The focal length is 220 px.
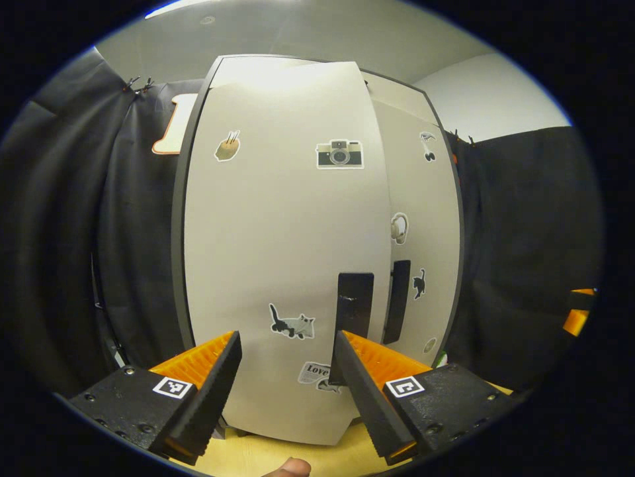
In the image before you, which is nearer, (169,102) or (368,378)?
(368,378)

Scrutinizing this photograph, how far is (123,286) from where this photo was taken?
43.5 centimetres

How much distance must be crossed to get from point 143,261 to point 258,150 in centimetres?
56.7

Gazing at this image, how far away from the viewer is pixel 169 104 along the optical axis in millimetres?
467

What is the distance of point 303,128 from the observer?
21.3cm

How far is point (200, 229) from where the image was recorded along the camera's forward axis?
0.734ft

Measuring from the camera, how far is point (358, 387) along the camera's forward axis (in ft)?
0.274

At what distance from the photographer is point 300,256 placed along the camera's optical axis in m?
0.207

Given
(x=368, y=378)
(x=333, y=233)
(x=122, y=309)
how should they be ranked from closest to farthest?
(x=368, y=378) → (x=333, y=233) → (x=122, y=309)

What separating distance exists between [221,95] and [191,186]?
0.186 metres

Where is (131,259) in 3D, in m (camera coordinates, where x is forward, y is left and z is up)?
(0.461, 0.566, -0.072)

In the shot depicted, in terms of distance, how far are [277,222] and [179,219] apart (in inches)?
5.31

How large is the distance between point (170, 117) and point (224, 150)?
566 mm

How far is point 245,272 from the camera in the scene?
0.214 m

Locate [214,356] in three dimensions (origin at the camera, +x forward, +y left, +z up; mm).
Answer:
(98, 59, -81)

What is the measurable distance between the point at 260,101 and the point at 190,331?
0.368 m

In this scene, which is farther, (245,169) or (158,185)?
(158,185)

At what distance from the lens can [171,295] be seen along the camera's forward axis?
20.72 inches

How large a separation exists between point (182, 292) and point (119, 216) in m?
0.506

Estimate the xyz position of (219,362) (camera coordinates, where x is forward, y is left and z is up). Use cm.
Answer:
(9.0, 5.2, -7.9)

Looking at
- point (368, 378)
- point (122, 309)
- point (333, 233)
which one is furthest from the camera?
point (122, 309)

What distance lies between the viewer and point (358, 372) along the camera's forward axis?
0.091 metres

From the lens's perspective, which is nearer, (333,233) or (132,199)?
(333,233)
